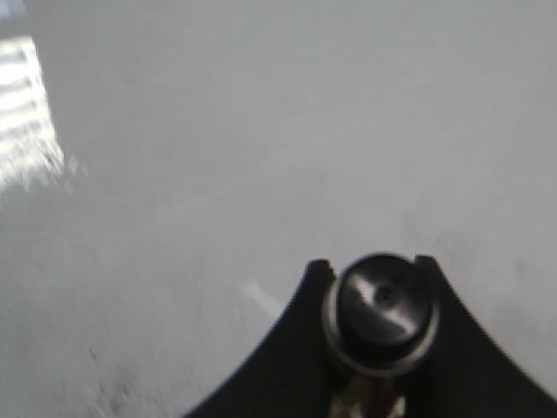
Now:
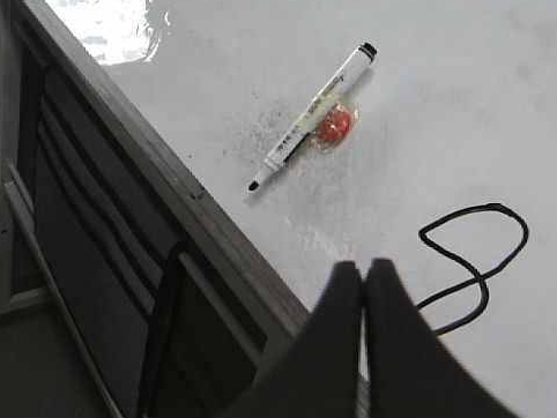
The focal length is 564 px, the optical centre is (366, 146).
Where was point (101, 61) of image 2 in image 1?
out of view
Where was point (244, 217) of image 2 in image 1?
out of view
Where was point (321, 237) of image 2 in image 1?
out of view
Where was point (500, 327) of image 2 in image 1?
out of view
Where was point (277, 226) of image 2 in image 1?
out of view
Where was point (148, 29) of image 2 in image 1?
out of view
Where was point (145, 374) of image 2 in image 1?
out of view
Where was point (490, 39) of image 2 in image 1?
hidden
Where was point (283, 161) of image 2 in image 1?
out of view
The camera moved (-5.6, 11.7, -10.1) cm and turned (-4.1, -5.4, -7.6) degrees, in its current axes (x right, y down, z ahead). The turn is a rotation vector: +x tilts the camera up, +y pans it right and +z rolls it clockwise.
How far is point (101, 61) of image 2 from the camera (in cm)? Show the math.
Match in image 1: out of view, so can't triangulate
Estimated depth ≈ 58.1 cm
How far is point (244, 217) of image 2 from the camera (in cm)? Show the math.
Match in image 1: out of view, so can't triangulate
Estimated depth ≈ 42.3 cm
